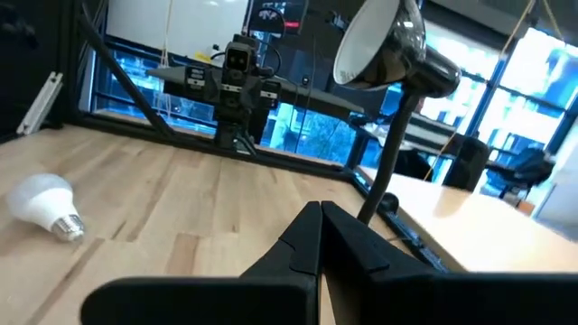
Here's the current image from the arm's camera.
[request] If the lightbulb tows the black desk lamp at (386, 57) behind it, which way is the pair heading in the image, left or right?
[reply] left
[request] If the gripper's lateral error is its position minus the black desk lamp's, with leftward positive in the camera view, is that error negative or positive?
[reply] positive
[request] Quick one, camera's view: which side of the lightbulb is farther from the gripper, left or right?
[reply] left
